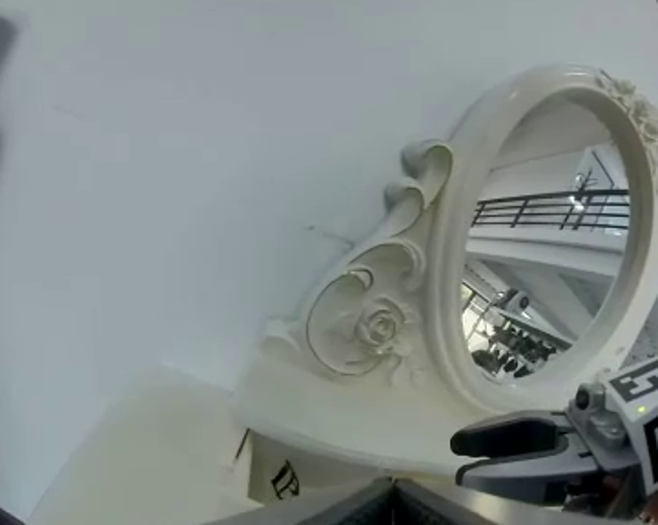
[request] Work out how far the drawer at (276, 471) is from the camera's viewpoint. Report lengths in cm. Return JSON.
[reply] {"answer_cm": 22.7}
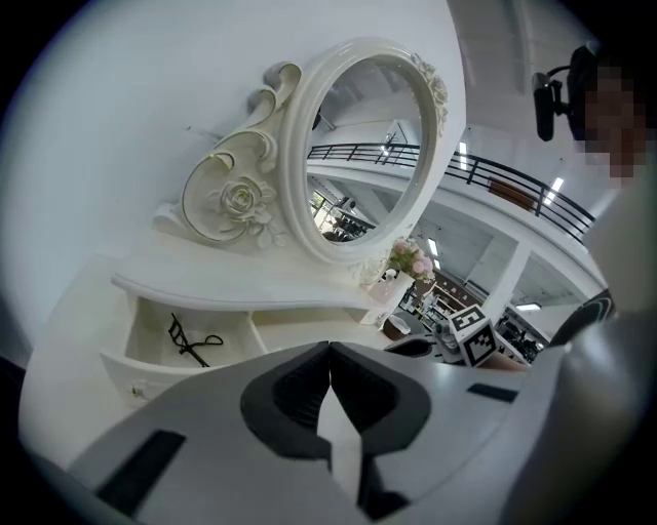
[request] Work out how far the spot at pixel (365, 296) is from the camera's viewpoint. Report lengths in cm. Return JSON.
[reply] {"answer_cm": 51.8}
